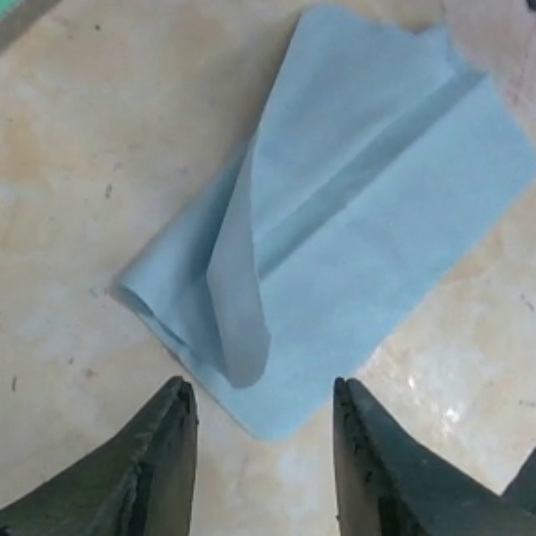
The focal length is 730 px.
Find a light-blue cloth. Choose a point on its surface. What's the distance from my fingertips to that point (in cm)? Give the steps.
Where the fingertips would meet: pixel (265, 398), depth ~ 14.9 cm
Light-blue cloth: pixel (386, 159), depth ~ 22.8 cm
Ahead = object depth - fingertip depth = 22.8 - 14.9 = 7.9 cm
Right of the fingertips ~ 3.8 cm
Down from the fingertips ~ -6.5 cm
Distance = sqrt(ahead**2 + right**2 + down**2) = sqrt(7.9**2 + 3.8**2 + (-6.5)**2) = 10.9 cm
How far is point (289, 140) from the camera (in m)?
0.22
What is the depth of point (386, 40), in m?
0.23
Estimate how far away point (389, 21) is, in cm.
23.5
